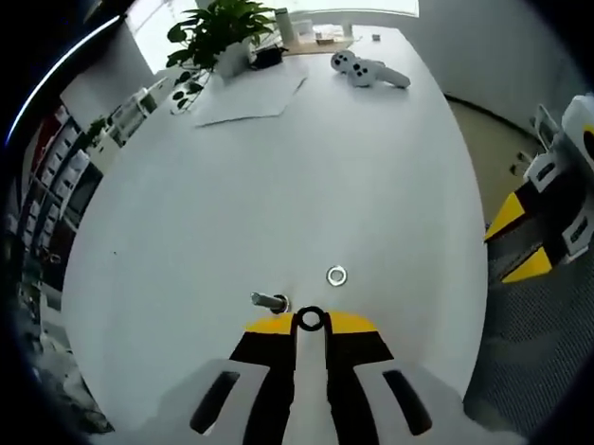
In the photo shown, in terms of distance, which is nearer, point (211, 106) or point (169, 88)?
point (211, 106)

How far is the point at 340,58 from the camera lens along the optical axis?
0.351 meters

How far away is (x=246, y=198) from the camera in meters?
0.250

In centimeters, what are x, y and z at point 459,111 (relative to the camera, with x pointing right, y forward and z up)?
(155.4, 122.4, 109.5)

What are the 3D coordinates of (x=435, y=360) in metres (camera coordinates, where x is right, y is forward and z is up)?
(0.125, 0.118, -0.127)

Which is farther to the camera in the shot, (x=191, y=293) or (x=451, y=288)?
(x=191, y=293)

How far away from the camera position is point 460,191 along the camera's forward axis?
0.183m

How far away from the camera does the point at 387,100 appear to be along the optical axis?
0.290 m

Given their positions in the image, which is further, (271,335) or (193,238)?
(193,238)

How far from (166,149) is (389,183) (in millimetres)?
496

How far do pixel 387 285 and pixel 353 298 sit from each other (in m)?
0.034

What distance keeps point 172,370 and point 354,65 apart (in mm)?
593

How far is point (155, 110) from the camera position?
70.8 cm

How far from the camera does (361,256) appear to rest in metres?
0.184

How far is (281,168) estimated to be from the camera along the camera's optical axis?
0.260 meters

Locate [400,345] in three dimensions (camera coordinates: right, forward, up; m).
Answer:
(0.090, 0.136, -0.109)

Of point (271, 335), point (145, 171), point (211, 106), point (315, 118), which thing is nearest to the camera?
point (271, 335)

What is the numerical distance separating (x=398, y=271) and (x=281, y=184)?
0.167 meters

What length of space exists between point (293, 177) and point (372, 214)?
0.108 meters

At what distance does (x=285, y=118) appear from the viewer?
1.042 ft

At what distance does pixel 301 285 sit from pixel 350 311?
0.052 meters

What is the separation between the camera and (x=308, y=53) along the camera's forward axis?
0.526 metres

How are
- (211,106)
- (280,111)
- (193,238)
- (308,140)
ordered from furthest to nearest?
(211,106) > (280,111) > (308,140) > (193,238)
